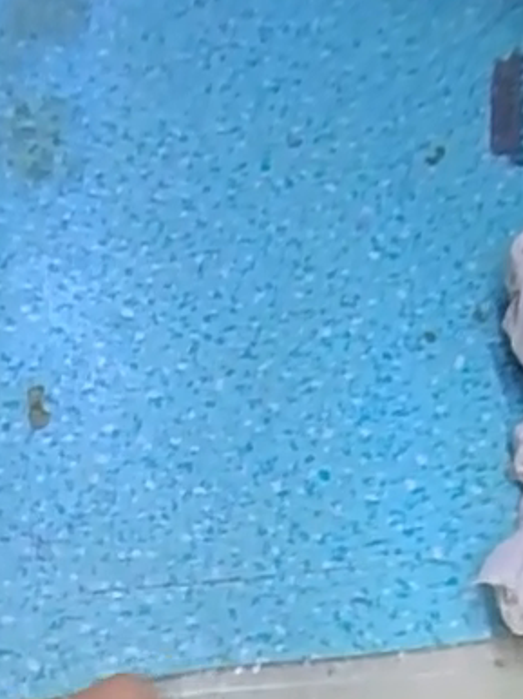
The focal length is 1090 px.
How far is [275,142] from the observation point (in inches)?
11.80

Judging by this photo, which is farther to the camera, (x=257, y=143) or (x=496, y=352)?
(x=257, y=143)

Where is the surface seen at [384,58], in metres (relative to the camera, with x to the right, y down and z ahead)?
(0.033, -0.078, 0.322)

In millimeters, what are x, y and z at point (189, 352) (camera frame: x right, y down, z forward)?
(-17, 1, 261)

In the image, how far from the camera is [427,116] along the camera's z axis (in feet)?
1.016

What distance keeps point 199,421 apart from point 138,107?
10.1 centimetres

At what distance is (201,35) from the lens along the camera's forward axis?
1.053 ft

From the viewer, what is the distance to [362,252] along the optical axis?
0.281 m

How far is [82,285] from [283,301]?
0.049 meters

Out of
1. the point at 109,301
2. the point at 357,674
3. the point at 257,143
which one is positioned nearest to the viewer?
the point at 357,674

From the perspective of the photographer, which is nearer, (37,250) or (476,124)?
(37,250)

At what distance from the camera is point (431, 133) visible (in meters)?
0.306

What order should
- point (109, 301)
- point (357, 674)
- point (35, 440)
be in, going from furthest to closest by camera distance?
1. point (109, 301)
2. point (35, 440)
3. point (357, 674)

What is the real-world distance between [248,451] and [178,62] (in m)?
0.125

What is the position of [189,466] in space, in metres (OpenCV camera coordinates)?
(-0.016, 0.026, 0.241)

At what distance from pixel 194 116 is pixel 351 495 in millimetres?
119

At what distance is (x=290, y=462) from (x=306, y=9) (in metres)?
0.150

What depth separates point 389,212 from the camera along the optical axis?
0.289 m

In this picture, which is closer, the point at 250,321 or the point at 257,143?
the point at 250,321

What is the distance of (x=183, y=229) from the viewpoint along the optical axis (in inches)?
11.12

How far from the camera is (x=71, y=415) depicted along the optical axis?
0.248 m

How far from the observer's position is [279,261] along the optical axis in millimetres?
277

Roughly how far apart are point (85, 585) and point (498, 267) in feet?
0.425
